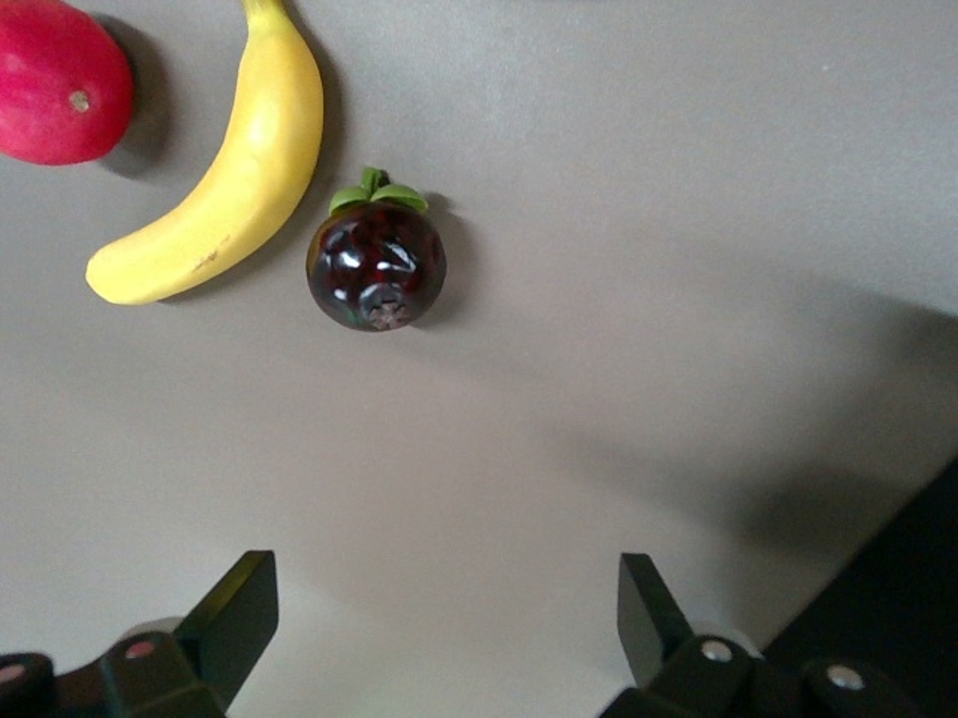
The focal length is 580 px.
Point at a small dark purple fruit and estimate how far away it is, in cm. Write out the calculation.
Location: (374, 265)
Endpoints: (307, 273), (444, 258)
Size in pixels = sqrt((444 - 307)^2 + (273 - 258)^2) = 138 px
True size ≈ 5.9 cm
Depth = focal length * true size / size in pixels = 580 * 5.9 / 138 = 24.8 cm
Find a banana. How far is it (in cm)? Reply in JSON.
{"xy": [226, 187], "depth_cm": 26.1}
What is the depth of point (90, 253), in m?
0.346
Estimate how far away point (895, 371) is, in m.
0.240
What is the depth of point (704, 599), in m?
0.303
